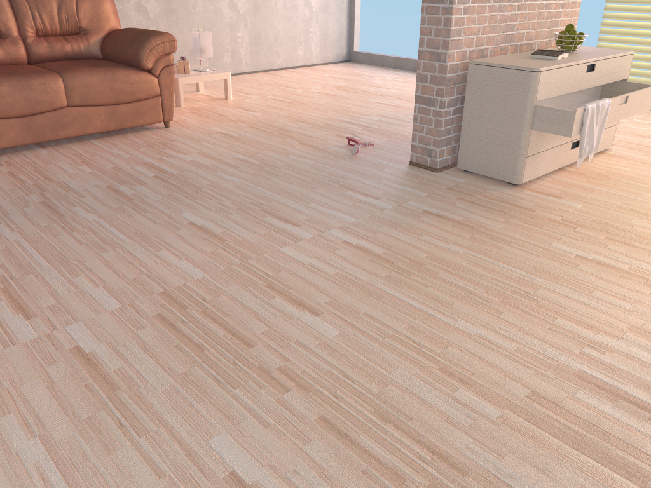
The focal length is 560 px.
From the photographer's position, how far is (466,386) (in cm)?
154

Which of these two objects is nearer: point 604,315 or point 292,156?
point 604,315

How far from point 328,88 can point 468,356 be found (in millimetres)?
4436

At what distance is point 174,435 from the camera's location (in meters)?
1.36

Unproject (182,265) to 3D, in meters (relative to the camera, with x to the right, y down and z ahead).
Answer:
(-0.55, 0.08, 2.16)

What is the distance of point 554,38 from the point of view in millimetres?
3353

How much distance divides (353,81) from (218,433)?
5.20 meters

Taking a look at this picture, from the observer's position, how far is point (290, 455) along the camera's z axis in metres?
1.31

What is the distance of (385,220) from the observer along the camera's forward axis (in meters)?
2.58

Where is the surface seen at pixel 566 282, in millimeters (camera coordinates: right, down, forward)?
(882, 141, 2065)

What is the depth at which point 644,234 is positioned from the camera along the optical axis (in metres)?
2.46

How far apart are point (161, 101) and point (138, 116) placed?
0.66ft

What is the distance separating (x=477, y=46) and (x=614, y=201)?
1103 millimetres

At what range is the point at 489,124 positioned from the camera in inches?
118

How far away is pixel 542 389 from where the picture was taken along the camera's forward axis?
1.53 m

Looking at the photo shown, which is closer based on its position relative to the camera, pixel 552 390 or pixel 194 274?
pixel 552 390

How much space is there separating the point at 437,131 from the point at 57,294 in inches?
83.2

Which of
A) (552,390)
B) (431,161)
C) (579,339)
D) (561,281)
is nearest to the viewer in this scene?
(552,390)

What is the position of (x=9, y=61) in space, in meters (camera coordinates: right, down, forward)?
(-2.12, -1.23, 3.78)

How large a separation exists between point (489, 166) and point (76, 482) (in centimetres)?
253

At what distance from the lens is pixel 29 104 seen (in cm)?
340

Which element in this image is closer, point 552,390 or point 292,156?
point 552,390

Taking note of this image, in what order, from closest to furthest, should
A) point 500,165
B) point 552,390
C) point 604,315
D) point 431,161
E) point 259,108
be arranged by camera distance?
point 552,390 < point 604,315 < point 500,165 < point 431,161 < point 259,108
